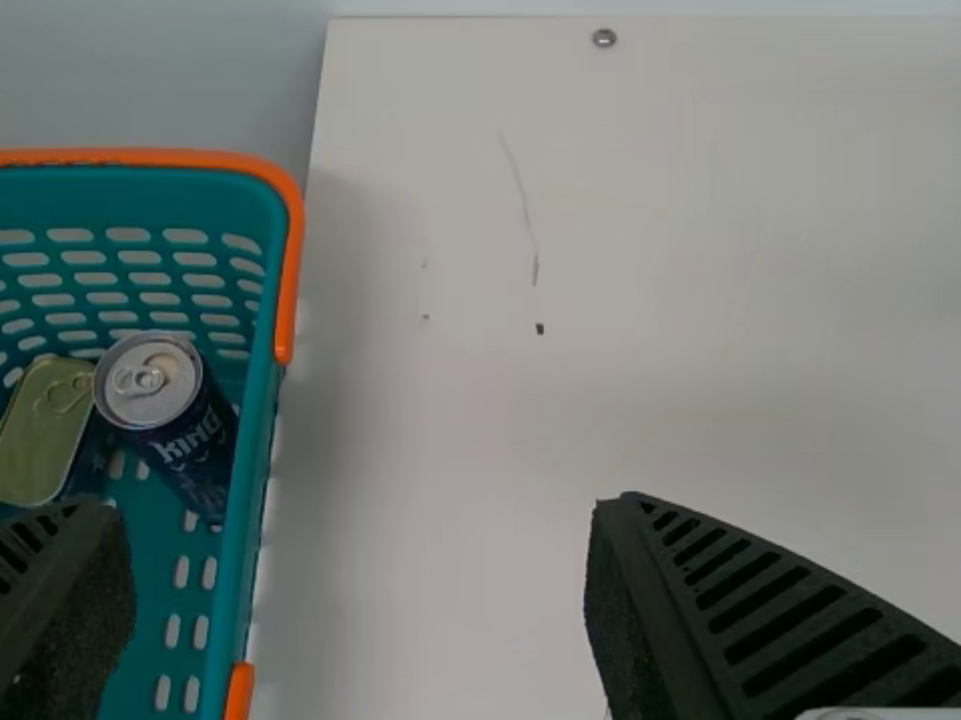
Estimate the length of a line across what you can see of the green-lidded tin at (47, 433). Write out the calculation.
Real span ≈ 6.9 cm
Edge pixels: (2, 415), (104, 457)
Apparent span = √((104 - 2)² + (457 - 415)²) = 110 px
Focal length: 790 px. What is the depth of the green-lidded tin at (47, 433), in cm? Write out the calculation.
Depth = focal length · real span / apparent span = 790 · 6.9 / 110 = 49.6 cm
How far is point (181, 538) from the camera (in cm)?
50.8
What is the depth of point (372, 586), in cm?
35.0
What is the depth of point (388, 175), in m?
0.437
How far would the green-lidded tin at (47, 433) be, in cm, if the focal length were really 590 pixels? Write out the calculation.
Depth = focal length · real span / apparent span = 590 · 6.9 / 110 = 37.0 cm
